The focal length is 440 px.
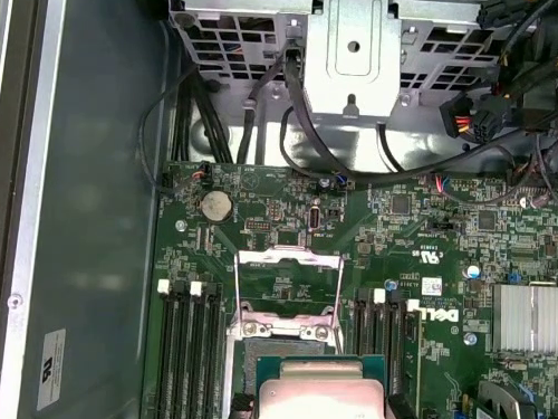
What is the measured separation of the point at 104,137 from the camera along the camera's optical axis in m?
0.215

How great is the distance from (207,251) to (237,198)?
41 mm

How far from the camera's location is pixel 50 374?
0.592ft

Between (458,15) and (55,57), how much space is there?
0.191 metres

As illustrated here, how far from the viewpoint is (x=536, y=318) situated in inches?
10.63

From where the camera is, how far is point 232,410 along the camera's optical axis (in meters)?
0.134

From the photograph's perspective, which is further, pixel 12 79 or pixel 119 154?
pixel 119 154

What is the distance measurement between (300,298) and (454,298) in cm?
10.2

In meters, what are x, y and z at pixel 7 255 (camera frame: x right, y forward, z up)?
(-0.090, 0.148, -0.015)

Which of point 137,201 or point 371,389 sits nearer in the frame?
point 371,389

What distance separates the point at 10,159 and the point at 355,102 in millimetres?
151

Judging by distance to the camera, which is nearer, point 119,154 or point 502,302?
point 119,154

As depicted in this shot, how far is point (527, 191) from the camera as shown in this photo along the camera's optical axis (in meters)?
0.291

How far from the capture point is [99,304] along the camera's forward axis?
0.732 feet

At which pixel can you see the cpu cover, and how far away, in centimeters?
(287, 277), 29.1 centimeters

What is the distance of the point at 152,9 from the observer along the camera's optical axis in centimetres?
26.2

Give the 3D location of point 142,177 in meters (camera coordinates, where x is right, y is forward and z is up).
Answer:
(-0.084, 0.276, 0.020)

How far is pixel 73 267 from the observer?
0.633 ft
